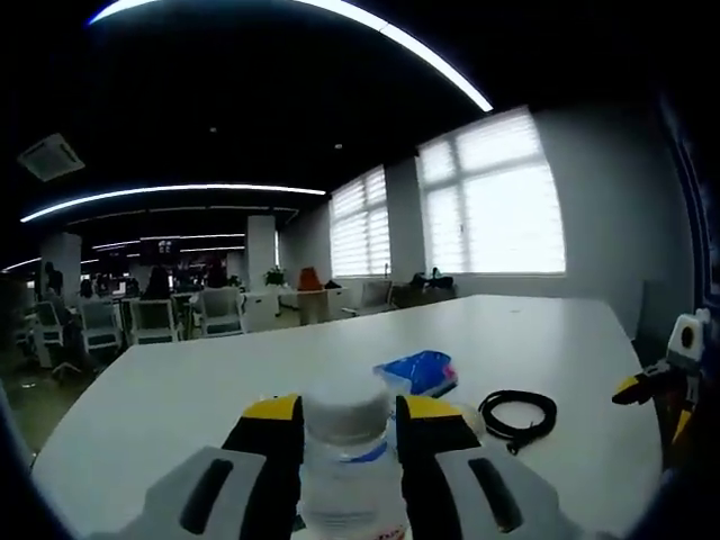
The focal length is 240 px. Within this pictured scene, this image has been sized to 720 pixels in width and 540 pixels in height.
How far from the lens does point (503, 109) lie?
1773 millimetres

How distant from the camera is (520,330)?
0.712m

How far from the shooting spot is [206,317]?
2.418 meters

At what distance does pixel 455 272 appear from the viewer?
275.7 centimetres

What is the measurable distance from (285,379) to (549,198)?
2555 millimetres

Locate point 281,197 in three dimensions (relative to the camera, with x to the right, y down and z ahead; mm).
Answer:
(-1747, -2059, 5166)

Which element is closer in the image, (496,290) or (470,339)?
(470,339)

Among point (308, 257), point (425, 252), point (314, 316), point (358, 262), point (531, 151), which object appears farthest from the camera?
point (308, 257)

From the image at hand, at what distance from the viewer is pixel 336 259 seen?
533.0 centimetres

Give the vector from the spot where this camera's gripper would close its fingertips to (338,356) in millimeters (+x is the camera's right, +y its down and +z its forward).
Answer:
(-48, 147, 520)

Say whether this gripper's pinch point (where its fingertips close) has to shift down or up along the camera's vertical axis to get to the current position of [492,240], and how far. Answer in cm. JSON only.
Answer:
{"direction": "up", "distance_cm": 54.7}

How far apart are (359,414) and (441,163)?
340.3 centimetres

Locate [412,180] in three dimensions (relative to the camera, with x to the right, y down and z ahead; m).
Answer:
(0.847, -1.575, 3.290)

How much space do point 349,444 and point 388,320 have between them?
3.438 feet

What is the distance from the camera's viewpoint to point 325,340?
0.820 metres

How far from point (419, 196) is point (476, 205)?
3.234 ft

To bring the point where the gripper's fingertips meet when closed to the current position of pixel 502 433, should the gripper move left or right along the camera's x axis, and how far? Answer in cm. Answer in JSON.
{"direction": "right", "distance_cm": 19.6}

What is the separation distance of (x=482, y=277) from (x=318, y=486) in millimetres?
2679

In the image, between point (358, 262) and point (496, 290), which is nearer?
point (496, 290)

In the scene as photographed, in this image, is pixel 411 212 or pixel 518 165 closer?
pixel 518 165

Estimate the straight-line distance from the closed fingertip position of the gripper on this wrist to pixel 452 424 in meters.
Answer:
0.064

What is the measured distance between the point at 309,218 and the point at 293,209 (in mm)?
535

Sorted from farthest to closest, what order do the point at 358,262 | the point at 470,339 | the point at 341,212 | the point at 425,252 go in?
the point at 341,212
the point at 358,262
the point at 425,252
the point at 470,339

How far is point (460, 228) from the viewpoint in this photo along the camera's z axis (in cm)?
267.5

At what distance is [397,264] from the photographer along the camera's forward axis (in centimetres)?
369.4

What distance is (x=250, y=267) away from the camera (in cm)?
519.2

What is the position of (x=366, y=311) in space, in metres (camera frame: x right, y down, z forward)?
(0.123, 0.319, 2.918)
